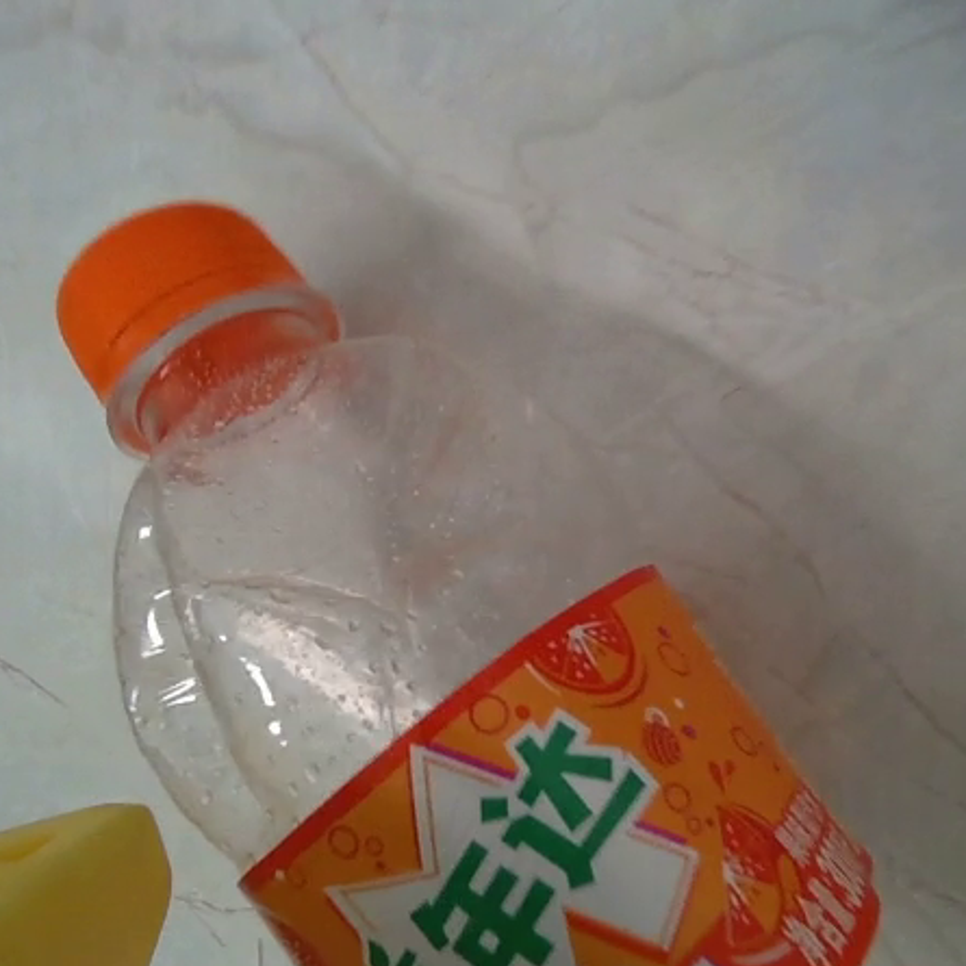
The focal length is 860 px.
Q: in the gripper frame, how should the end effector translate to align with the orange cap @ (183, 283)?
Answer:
Left by 4.7 cm / up by 5.4 cm.
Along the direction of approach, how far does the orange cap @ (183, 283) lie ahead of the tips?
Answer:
3.3 cm.
